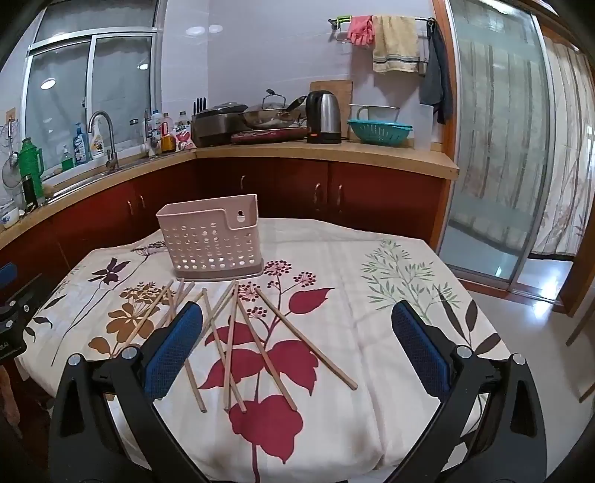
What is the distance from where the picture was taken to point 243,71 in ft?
4.179

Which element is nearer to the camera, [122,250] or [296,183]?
[122,250]

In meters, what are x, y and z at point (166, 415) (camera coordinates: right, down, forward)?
(-0.160, 0.214, 0.181)

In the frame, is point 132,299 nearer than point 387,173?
Yes

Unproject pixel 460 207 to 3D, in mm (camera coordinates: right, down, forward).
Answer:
(1036, -202, 1187)

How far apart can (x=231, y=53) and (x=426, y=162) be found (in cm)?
160.5

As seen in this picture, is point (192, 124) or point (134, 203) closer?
point (134, 203)

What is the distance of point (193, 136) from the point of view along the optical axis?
1.192m

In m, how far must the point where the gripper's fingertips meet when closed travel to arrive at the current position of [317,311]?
0.237

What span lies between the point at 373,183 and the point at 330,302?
0.457 meters

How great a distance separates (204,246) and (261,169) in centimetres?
56.1

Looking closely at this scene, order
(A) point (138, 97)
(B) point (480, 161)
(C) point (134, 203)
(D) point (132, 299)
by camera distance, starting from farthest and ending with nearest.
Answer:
(A) point (138, 97)
(B) point (480, 161)
(C) point (134, 203)
(D) point (132, 299)

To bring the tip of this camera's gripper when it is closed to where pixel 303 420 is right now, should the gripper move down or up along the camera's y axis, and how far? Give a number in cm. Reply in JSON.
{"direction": "down", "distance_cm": 16.5}

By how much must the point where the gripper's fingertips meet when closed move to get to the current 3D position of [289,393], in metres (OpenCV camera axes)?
(-0.011, 0.147, 0.100)

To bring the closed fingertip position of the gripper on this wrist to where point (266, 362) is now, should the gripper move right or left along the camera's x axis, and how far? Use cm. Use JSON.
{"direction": "left", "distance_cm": 4.1}

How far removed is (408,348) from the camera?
0.286ft

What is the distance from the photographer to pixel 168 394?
0.209 meters

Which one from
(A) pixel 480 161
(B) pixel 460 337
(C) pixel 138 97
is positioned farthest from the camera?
(C) pixel 138 97

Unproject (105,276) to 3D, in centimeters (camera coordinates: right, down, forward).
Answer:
(-47.7, 9.2, 41.5)

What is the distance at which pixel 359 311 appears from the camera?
1.134ft

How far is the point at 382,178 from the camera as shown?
65.4 cm

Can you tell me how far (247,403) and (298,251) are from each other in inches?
13.63

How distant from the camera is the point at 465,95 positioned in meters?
0.866

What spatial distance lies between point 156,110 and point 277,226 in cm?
144.1

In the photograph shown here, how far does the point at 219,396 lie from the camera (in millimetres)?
219

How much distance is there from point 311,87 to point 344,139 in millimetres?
396

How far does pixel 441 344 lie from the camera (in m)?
0.070
